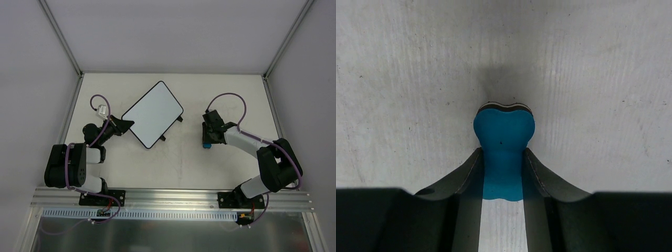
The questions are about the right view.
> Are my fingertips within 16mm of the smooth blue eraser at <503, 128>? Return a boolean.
false
